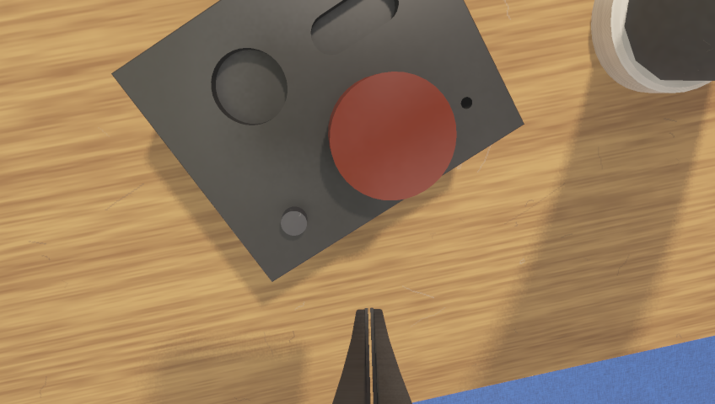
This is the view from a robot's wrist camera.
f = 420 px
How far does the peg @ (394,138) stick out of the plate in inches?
0.8

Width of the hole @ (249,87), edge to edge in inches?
1.2

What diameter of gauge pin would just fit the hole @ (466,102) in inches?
0.2

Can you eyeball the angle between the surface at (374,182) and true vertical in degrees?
90

